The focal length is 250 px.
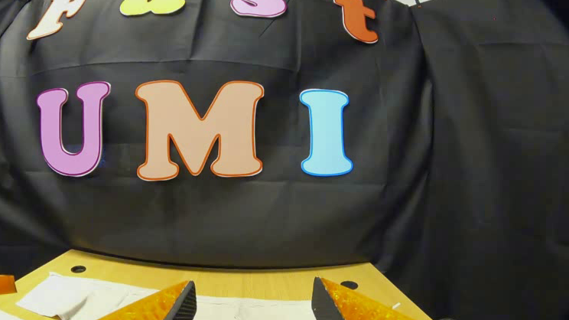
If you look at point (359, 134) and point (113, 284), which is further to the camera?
point (359, 134)

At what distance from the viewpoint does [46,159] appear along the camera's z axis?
1.410 feet

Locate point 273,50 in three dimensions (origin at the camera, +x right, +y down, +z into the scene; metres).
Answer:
(-0.021, -0.339, 0.608)

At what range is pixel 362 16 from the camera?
0.747 m

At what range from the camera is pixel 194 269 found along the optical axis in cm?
61.6

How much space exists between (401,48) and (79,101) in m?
1.095

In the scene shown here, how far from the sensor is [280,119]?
0.622 m

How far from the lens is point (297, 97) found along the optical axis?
0.637m

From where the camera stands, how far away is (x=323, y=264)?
0.710 metres

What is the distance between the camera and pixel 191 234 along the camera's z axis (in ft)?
1.937

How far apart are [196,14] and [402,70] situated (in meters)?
0.717

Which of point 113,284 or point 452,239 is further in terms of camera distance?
point 452,239

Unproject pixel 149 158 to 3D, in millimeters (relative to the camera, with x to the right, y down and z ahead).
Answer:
(-322, -8, 523)

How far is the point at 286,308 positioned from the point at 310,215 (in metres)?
0.301

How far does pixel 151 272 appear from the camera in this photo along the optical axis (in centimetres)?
54.0

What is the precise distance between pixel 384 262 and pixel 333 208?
0.366 metres

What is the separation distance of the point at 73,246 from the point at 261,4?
1.047 meters

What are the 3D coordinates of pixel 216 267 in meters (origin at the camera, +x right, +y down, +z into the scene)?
(-0.198, 0.363, 0.641)

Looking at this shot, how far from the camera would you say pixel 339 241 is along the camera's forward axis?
71.2 cm

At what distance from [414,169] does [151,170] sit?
812 mm

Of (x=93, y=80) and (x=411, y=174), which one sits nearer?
(x=93, y=80)
